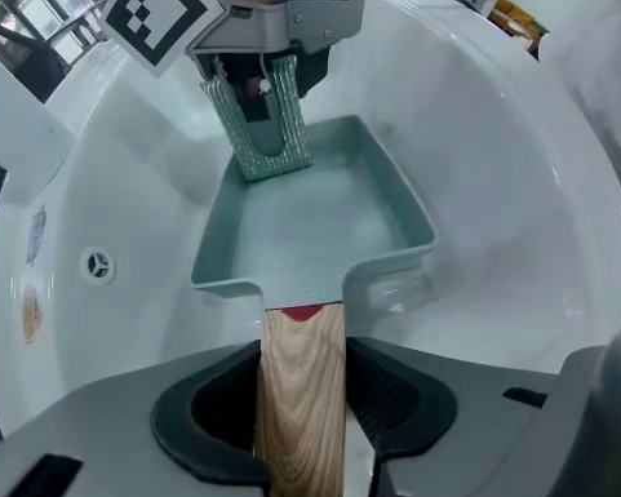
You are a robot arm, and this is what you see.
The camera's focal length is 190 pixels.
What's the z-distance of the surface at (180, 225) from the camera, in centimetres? 18.5 cm.
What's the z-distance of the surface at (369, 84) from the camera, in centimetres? 21.5 cm.
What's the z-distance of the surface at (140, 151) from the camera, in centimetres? 14.5 cm.
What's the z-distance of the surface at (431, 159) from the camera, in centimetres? 18.6 cm.
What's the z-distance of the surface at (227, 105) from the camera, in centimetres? 14.4 cm.
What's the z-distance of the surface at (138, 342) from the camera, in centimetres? 10.9 cm.
